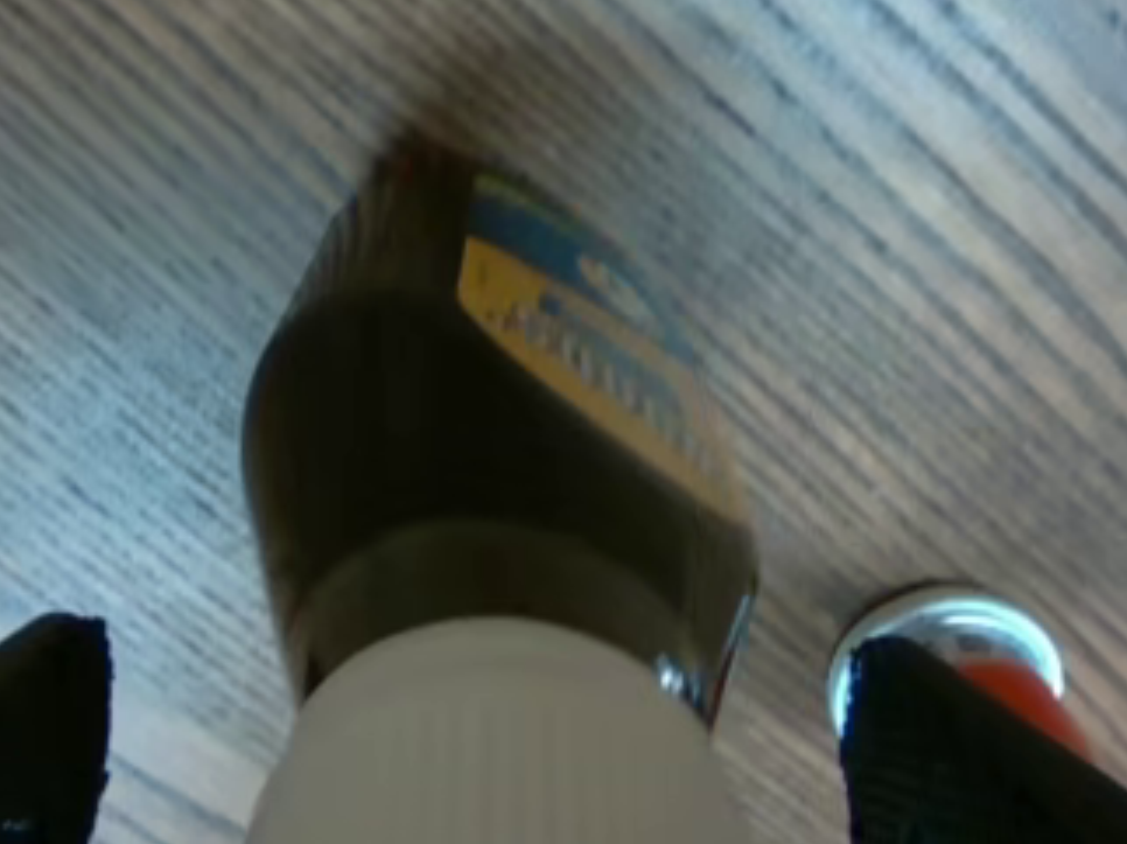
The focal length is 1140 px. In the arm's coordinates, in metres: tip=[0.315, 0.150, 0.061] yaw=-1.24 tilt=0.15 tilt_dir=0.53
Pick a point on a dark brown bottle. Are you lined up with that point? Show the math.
Dark brown bottle: at (488, 467)
Going straight down, the gripper lands at: (483, 362)
Gap right in the picture ≈ 0.001 m
Gap up in the picture ≈ 0.023 m, after correcting for the viewing angle (in raw pixels, the point is below the landing spot)
Picture right, in the arm's axes = (cos(yaw), sin(yaw)) = (cos(-1.24), sin(-1.24)) = (0.325, -0.946)
Picture up, in the arm's axes = (-sin(yaw), cos(yaw)) = (0.946, 0.325)
Move = gap right · picture right + gap up · picture up = 0.001 · (0.325, -0.946) + 0.023 · (0.946, 0.325) = (0.022, 0.007) m
Goal = tip + move = (0.315, 0.150) + (0.022, 0.007) = (0.337, 0.157) m
Length of the move = √(0.022² + 0.007²) = 0.023 m
Lined up (within 0.02 m)? 0.023 ≥ 0.02, so no
